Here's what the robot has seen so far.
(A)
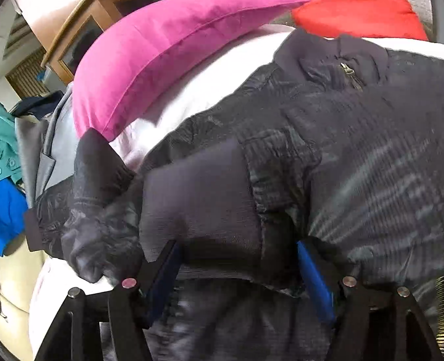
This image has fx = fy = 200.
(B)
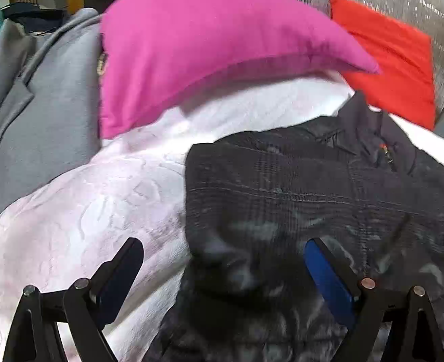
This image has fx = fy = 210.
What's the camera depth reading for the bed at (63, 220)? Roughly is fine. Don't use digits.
Eighteen centimetres.
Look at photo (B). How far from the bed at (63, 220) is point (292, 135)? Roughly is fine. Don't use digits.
Twenty-eight centimetres.
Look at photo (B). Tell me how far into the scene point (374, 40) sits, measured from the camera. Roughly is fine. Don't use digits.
Thirty-eight centimetres.
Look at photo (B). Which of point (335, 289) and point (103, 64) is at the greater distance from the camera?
Point (103, 64).
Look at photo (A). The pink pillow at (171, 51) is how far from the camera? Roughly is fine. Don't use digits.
Twenty centimetres.
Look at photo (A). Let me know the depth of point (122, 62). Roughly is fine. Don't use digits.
Nineteen centimetres.
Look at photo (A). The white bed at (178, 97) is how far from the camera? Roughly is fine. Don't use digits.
Twenty-nine centimetres.
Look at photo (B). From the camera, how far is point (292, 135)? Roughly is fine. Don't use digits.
Twenty-three centimetres.
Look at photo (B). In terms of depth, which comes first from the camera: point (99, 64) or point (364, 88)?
Point (99, 64).
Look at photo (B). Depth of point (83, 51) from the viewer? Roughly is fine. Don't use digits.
Twenty-five centimetres.
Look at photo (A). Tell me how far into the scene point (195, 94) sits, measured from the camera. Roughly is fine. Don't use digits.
Twenty-eight centimetres.
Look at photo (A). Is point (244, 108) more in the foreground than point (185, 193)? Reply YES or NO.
NO.
